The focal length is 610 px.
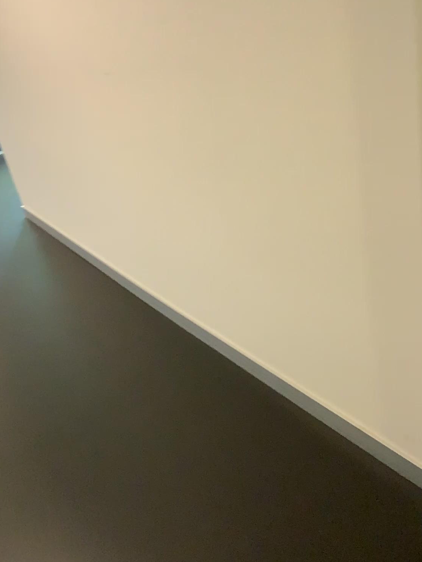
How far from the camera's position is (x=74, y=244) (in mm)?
3571

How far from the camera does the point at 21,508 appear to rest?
6.20 feet

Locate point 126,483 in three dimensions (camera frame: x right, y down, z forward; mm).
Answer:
(-267, 637, 1903)

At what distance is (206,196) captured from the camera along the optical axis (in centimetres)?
199

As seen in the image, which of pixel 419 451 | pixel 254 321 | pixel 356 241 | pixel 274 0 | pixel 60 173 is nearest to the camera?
pixel 274 0

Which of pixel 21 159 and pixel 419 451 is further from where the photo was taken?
pixel 21 159

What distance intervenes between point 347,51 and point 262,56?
29cm

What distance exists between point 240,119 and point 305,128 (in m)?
0.26

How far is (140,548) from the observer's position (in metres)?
1.68

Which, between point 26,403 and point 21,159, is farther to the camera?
point 21,159

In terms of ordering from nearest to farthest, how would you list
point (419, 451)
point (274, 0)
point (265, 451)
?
point (274, 0) → point (419, 451) → point (265, 451)

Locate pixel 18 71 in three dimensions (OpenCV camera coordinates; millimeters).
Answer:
(-975, -1062, 3066)

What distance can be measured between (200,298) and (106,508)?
854mm

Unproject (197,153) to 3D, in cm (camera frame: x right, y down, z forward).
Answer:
(-4, -40, 192)

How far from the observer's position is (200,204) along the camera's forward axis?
204 centimetres

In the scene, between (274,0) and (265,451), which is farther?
(265,451)

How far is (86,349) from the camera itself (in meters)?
2.63

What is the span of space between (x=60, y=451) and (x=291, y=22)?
60.8 inches

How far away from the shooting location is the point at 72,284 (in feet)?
10.5

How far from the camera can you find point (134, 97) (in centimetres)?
211

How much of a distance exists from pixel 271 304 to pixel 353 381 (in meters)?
0.36

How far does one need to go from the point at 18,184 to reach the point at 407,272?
334 cm

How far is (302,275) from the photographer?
1.72 m
